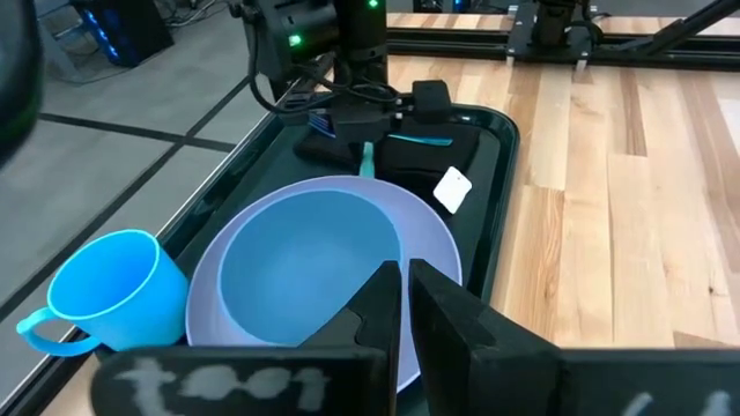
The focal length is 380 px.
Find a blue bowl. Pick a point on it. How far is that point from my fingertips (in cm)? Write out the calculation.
Where the fingertips would meet: pixel (407, 277), depth ≈ 11.0 cm
Blue bowl: pixel (312, 246), depth ≈ 37.3 cm
Ahead = object depth - fingertip depth = 37.3 - 11.0 = 26.3 cm
Right of the fingertips ≈ -7.0 cm
Down from the fingertips ≈ 1.6 cm
Straight-line distance = √(ahead² + right² + down²) = √(26.3² + (-7.0)² + 1.6²) = 27.3 cm
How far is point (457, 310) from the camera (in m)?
0.07
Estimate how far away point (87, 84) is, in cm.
276.5
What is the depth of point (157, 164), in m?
1.99
